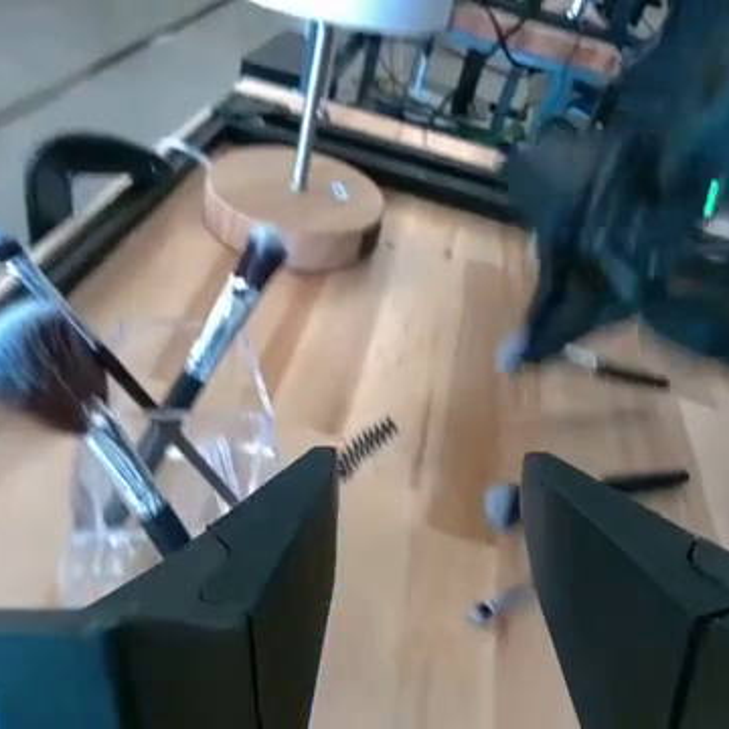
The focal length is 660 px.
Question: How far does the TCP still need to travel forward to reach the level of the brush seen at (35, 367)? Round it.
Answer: 9 centimeters

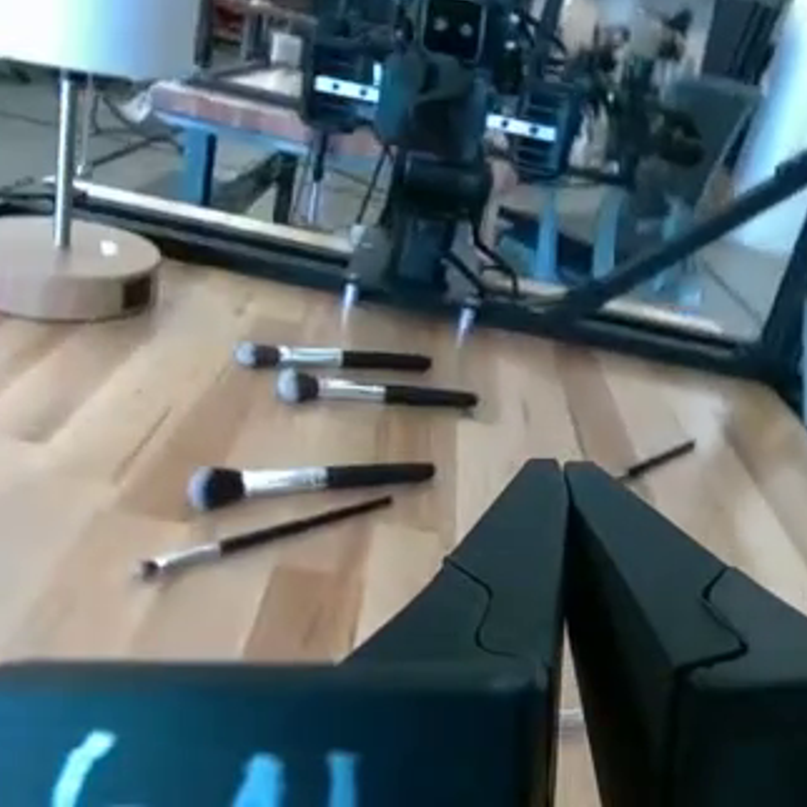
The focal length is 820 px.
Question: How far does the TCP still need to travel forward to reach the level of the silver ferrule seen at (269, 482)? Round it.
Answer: 30 centimeters

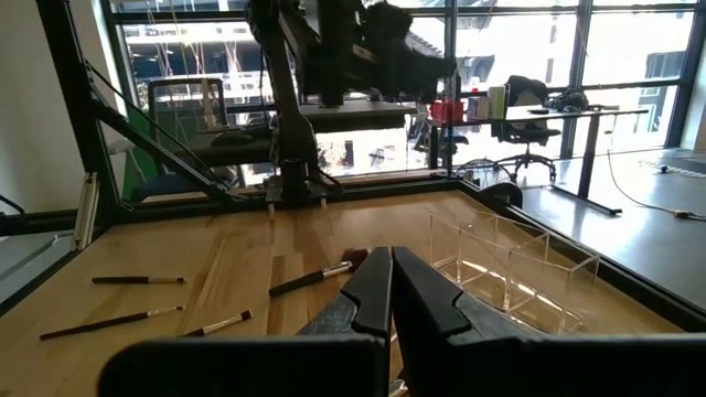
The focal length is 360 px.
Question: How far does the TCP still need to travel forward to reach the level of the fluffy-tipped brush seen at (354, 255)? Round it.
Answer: 36 centimeters

